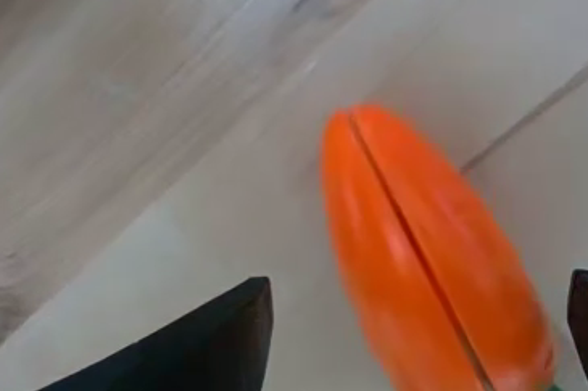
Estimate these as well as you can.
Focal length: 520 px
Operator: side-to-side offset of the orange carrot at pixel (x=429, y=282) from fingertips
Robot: 1 millimetre to the right.
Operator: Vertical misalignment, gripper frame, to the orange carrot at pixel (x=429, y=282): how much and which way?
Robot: 8 millimetres up.
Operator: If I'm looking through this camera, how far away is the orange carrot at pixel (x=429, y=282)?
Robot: Approximately 98 millimetres.
